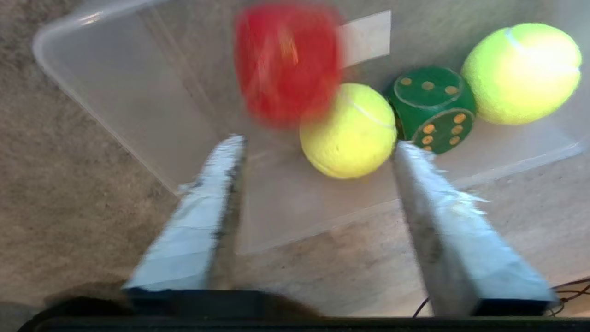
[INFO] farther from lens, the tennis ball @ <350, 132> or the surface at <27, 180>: The surface at <27, 180>.
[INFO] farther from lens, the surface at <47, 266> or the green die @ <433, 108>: The surface at <47, 266>.
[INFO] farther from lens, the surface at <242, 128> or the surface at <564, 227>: The surface at <564, 227>.
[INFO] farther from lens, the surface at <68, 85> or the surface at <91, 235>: The surface at <91, 235>.
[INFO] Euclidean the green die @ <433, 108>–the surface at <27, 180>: 30.1cm.
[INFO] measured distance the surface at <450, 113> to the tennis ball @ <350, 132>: 6.6cm.
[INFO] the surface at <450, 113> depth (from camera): 18.6cm.
